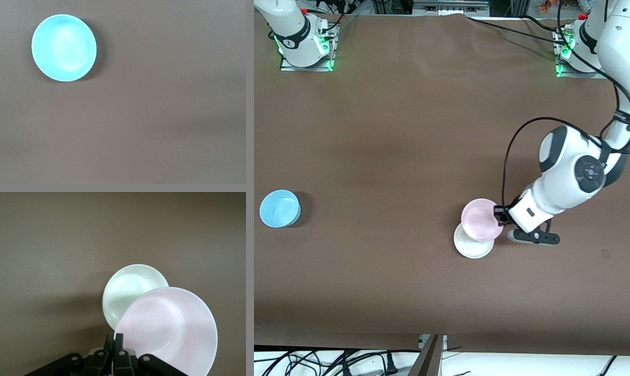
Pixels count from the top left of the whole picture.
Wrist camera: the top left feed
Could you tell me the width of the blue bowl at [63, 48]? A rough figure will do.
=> approx. 122 mm
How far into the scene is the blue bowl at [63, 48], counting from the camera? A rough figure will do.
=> approx. 502 mm
